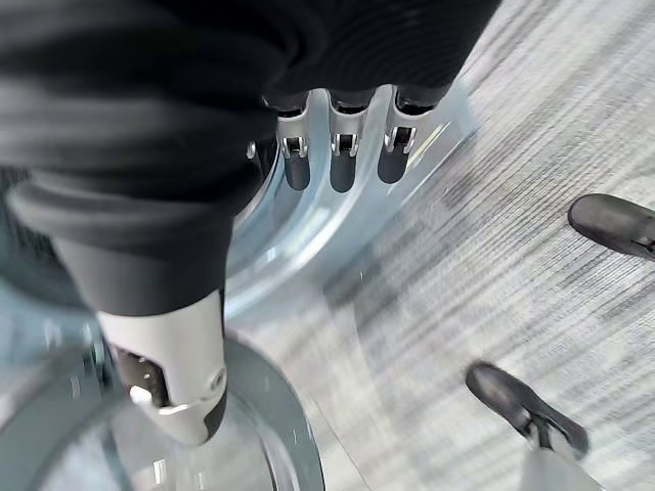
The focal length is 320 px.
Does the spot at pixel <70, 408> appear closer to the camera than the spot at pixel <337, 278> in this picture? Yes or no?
yes

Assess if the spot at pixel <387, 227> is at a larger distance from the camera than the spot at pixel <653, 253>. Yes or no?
yes

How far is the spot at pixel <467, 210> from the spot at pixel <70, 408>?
Around 23.4 inches.

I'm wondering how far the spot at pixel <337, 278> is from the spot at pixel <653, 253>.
~19.6 inches

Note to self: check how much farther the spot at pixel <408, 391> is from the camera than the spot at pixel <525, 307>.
Something like 4.1 inches.

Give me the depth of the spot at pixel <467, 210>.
It's 22.4 inches away.

